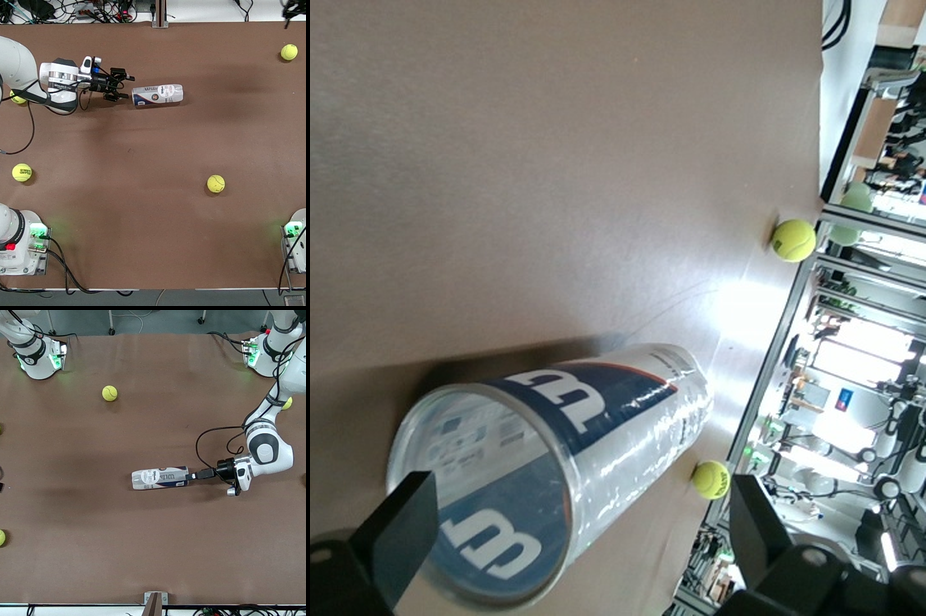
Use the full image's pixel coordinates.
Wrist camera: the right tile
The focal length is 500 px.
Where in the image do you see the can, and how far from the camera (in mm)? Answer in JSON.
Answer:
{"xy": [584, 422], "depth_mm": 176}

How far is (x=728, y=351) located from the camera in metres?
0.807

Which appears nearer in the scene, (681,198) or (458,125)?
(458,125)

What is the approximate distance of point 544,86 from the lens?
0.185 metres

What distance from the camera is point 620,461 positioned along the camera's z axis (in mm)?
184

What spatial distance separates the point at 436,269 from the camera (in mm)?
166

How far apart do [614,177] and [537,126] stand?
0.076 m

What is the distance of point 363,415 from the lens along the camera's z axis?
0.157 metres

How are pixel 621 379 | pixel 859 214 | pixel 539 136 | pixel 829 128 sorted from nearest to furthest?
pixel 539 136 → pixel 621 379 → pixel 829 128 → pixel 859 214

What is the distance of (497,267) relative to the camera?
19.6cm

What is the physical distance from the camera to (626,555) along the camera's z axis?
60.9 centimetres

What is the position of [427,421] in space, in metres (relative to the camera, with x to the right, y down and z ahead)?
(-0.068, 0.041, 0.177)

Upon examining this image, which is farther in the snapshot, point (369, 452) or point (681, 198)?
point (681, 198)

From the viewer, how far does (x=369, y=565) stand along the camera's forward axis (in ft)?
0.364

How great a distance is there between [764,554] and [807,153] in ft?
2.938

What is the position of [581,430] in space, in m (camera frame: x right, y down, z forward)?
(-0.013, 0.043, 0.172)

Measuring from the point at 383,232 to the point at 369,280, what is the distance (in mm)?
14

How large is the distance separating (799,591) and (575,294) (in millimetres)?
188
